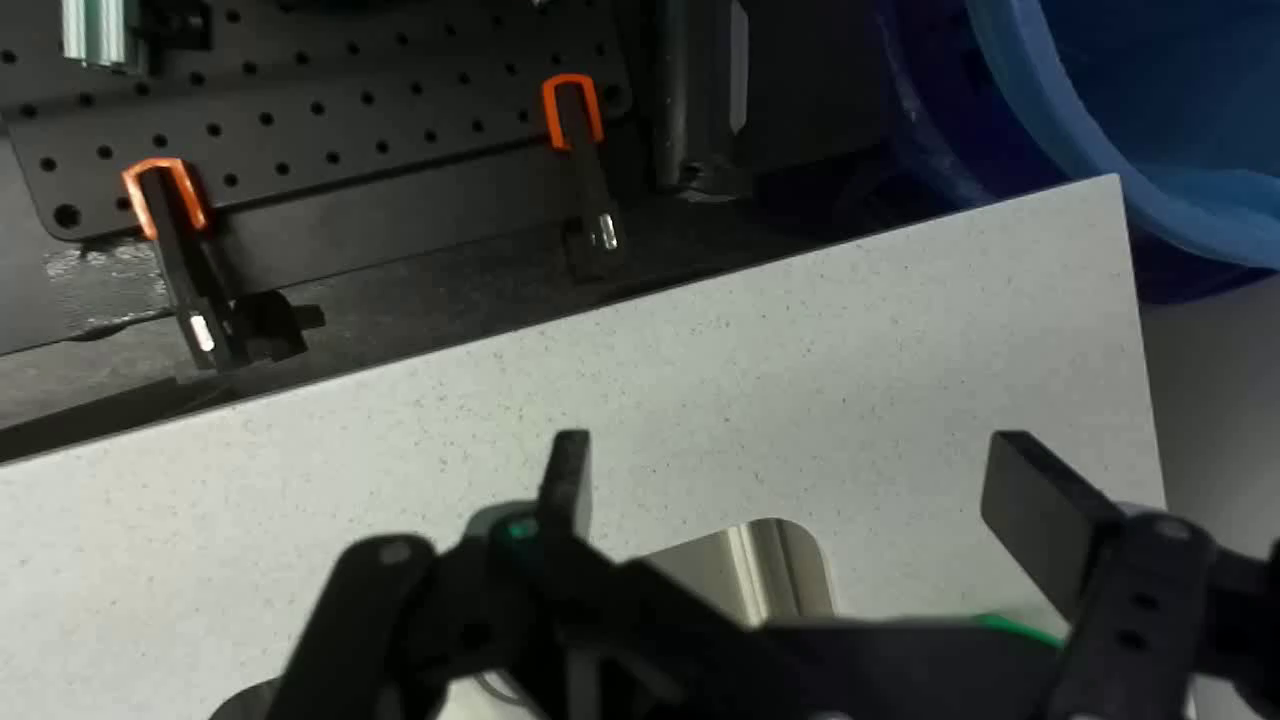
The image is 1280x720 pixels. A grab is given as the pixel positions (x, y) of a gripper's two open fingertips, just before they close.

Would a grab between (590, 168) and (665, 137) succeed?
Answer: No

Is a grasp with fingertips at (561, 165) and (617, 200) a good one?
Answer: No

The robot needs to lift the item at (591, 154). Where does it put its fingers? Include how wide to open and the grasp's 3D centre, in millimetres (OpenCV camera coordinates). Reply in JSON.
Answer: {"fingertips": [[555, 183], [620, 168]], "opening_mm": 37, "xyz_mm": [-31, -103, 406]}

